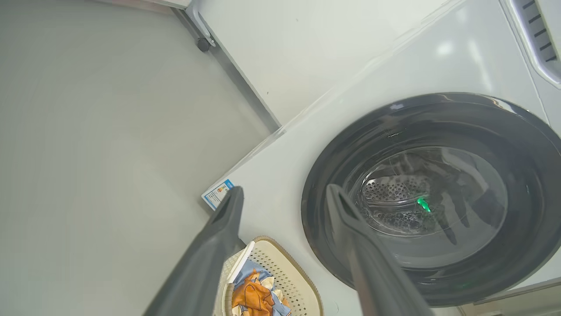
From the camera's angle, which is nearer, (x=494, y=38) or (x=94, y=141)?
(x=494, y=38)

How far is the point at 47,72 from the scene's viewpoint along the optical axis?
37.8cm

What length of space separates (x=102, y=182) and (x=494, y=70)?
63.2cm

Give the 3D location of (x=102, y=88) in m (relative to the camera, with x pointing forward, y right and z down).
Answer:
(0.452, -0.381, -0.131)

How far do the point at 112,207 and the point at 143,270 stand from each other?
123 millimetres

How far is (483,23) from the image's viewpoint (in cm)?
25.9

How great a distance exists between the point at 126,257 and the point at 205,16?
2.173 feet

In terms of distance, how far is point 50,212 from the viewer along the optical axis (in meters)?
0.306

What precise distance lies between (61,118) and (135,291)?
325 millimetres

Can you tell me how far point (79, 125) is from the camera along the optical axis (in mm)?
388

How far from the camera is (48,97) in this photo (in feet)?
1.194

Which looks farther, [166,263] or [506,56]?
[166,263]

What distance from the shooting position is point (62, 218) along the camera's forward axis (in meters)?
0.314

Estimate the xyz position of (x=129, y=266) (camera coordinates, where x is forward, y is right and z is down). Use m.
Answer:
(0.357, -0.256, 0.196)

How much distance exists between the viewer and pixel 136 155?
0.452 meters

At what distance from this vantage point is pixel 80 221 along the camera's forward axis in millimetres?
330

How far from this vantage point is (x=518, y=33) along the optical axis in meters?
0.257

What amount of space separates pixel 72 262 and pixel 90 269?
0.026 meters

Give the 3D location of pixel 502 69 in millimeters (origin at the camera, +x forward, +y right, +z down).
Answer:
(276, 292, -107)

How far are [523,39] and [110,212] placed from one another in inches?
26.15
